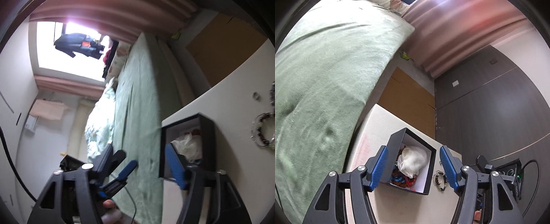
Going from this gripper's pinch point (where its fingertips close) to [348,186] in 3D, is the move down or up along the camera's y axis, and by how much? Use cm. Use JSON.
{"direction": "down", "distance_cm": 1.8}

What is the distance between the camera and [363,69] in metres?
0.254

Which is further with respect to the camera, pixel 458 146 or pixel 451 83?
pixel 451 83

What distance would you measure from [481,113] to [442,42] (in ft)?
3.182

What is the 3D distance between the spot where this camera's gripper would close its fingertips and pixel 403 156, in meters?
0.065

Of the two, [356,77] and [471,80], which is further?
[471,80]

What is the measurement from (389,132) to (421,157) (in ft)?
0.300

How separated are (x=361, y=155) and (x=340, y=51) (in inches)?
11.70

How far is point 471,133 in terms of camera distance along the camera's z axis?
2.562 feet

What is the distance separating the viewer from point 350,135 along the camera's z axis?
18.0 cm

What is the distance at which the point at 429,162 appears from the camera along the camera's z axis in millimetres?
232

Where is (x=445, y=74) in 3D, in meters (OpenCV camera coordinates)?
(0.494, -0.700, 1.485)

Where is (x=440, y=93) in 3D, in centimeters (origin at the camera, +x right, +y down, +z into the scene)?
(36.6, -35.1, 136.4)

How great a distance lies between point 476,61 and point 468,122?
0.881 m

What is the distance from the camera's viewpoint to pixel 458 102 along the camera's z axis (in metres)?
1.046

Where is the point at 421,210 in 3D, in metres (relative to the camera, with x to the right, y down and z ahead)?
(0.024, 0.244, 0.205)

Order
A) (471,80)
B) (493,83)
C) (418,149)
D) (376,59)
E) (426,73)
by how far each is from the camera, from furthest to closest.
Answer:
(426,73) > (471,80) > (493,83) > (376,59) > (418,149)

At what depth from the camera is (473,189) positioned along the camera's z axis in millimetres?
51

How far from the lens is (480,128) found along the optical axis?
0.735 metres

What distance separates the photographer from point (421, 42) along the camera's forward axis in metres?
1.098

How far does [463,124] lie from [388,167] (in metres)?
0.883

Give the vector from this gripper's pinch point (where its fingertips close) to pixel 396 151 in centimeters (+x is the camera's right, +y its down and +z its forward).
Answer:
(-2.9, 2.0, 4.5)

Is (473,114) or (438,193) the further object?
(473,114)

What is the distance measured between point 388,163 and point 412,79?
1191 millimetres

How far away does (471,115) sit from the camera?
0.864 metres

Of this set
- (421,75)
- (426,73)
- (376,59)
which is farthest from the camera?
(426,73)

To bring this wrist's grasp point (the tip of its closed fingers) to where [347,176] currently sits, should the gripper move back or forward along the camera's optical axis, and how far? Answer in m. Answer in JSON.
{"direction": "back", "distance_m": 0.064}
